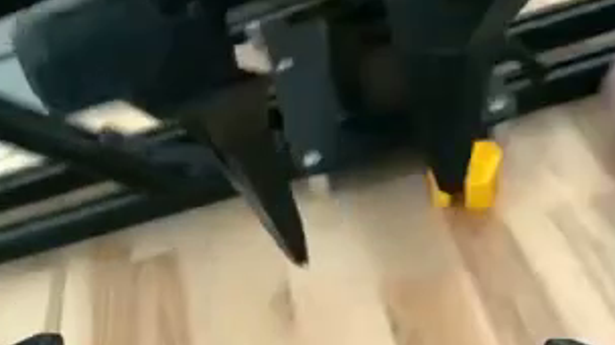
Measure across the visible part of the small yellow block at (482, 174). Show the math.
True size ≈ 3.6 cm
Edges: (476, 209), (488, 141)
Apparent size = sqrt((488 - 476)^2 + (209 - 141)^2) = 69 px
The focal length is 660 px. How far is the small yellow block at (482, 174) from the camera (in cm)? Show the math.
Distance from the camera = focal length * true size / apparent size = 660 * 3.6 / 69 = 34.4 cm
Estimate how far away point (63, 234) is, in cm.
41.9
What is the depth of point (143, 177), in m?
0.39
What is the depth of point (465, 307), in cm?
30.9
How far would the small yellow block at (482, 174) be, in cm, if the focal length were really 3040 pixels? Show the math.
Distance from the camera = focal length * true size / apparent size = 3040 * 3.6 / 69 = 158.6 cm
